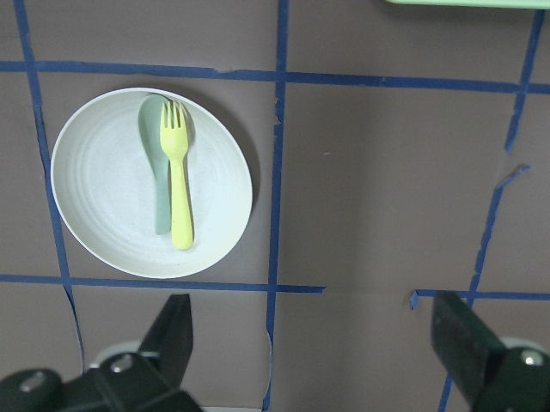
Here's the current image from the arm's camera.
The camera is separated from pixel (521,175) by 0.430 m.
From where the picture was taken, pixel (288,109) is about 0.402 m away.
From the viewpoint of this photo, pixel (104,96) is 0.367 m away.
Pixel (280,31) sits 0.376 m from the camera.
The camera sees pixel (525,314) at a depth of 0.495 m.
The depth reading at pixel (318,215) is 0.443 m.
